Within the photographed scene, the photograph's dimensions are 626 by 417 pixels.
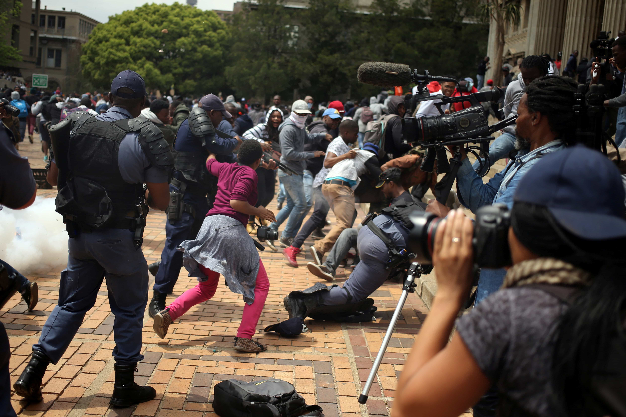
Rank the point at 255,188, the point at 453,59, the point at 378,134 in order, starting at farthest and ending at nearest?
the point at 453,59 > the point at 378,134 > the point at 255,188

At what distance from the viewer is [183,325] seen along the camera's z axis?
5039 mm

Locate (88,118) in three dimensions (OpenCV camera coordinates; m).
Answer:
(-1.45, -0.58, 3.47)

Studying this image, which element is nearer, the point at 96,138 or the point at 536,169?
the point at 536,169

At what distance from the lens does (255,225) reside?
808cm

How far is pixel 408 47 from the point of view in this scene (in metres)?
40.8

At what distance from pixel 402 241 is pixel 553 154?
358 centimetres

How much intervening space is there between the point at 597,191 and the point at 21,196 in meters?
2.57

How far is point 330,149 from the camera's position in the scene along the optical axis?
24.7 feet

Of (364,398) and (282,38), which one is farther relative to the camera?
(282,38)

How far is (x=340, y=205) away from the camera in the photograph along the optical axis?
7.19 meters

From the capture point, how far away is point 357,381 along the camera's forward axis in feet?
13.2

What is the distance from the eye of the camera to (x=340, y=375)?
4121 millimetres

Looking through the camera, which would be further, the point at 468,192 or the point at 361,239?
the point at 361,239

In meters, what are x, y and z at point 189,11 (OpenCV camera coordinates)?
(-12.82, -20.45, 55.75)

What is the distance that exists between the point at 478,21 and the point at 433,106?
35104mm

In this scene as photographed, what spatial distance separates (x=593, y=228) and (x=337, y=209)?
6.00 meters

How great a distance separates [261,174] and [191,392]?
5180 millimetres

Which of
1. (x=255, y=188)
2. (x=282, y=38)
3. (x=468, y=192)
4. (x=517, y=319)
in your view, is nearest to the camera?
(x=517, y=319)

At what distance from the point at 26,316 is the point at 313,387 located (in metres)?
2.87

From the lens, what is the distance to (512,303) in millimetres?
1287

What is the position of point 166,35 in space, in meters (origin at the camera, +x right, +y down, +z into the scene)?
(-14.81, -17.44, 54.03)

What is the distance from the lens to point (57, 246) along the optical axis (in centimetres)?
627
